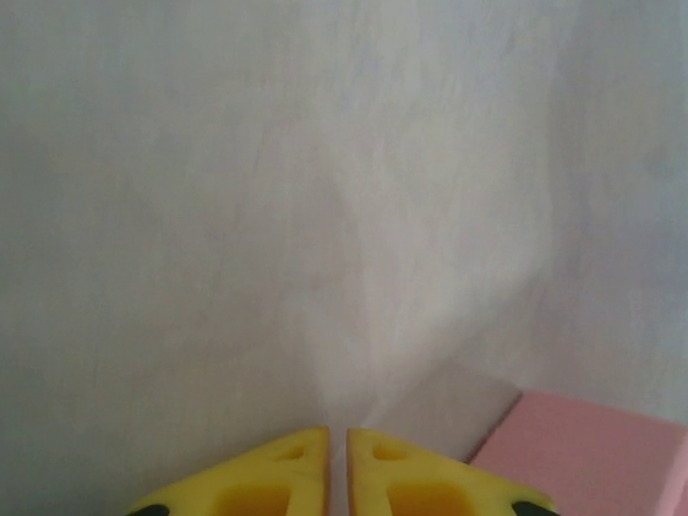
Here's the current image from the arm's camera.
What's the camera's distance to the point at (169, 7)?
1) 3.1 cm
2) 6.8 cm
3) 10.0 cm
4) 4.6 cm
2) 6.8 cm
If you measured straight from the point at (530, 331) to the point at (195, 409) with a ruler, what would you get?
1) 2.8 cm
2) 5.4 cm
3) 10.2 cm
3) 10.2 cm
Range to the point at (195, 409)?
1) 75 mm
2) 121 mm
1) 75 mm
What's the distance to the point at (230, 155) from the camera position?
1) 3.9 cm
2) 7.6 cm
2) 7.6 cm
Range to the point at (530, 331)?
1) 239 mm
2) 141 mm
2) 141 mm
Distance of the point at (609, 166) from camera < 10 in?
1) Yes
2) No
1) Yes
